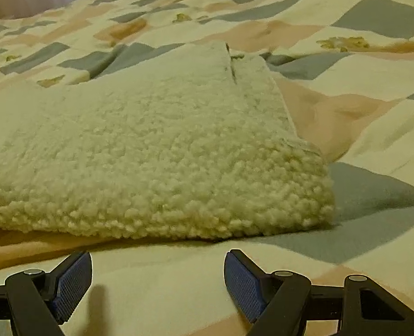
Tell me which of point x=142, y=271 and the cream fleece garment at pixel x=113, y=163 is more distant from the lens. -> The cream fleece garment at pixel x=113, y=163.
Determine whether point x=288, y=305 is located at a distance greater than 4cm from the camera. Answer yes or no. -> Yes.
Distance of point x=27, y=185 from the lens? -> 20.4cm.
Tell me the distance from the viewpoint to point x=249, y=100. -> 26.8cm.
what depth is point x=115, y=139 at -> 23.1cm.
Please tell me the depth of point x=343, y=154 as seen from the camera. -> 27.1cm.
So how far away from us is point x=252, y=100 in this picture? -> 27.3cm.
